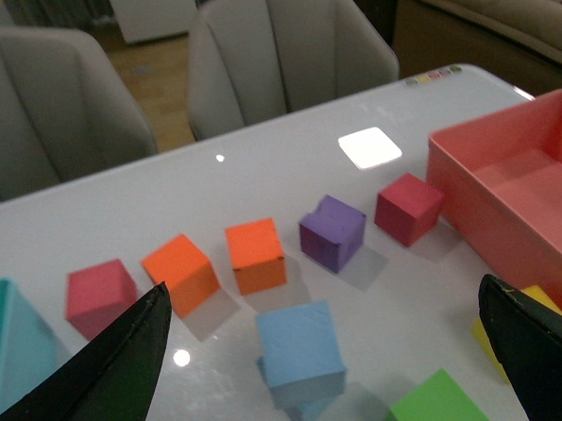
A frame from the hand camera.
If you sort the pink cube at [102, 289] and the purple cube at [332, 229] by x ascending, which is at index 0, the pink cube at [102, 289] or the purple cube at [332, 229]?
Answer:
The pink cube
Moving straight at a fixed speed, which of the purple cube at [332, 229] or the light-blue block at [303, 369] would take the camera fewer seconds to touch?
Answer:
The light-blue block
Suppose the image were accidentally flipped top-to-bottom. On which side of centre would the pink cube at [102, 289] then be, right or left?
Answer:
Left
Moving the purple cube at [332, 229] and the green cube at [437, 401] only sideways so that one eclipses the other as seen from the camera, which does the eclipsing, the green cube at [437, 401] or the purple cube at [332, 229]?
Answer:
The green cube
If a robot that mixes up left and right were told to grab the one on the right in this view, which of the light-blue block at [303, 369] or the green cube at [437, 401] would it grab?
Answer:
The light-blue block
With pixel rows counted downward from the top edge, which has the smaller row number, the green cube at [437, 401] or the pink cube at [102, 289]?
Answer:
The pink cube
